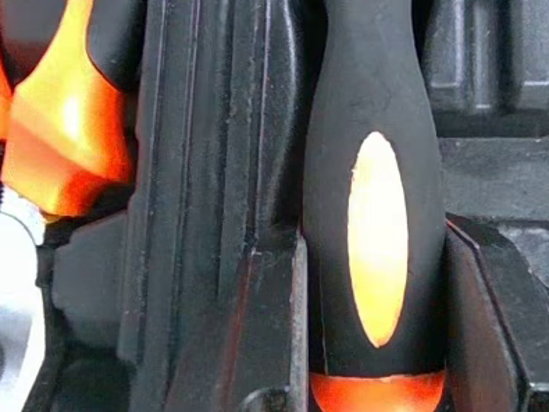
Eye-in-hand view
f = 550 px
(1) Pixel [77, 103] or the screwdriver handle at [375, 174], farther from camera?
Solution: The farther one is pixel [77, 103].
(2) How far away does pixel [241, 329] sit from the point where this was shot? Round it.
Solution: Somewhere near 7 centimeters.
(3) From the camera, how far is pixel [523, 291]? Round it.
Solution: The depth is 7 centimeters.
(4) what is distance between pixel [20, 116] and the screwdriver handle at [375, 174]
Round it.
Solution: My estimate is 6 centimeters.
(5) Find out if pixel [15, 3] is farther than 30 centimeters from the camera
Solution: no
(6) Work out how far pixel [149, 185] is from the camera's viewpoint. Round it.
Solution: That's 9 centimeters.
